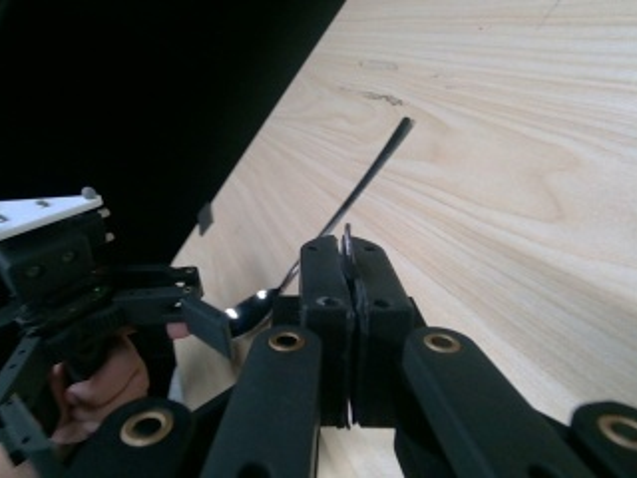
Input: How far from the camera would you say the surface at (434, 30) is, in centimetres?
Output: The surface at (434, 30) sits about 28.9cm away.
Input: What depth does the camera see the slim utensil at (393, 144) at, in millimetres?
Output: 267mm.
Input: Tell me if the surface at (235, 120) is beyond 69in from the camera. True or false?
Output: False
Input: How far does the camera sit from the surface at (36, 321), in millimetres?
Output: About 220mm from the camera.
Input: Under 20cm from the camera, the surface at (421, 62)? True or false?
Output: False
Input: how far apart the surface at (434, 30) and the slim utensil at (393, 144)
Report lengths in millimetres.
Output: Roughly 89mm in a straight line.
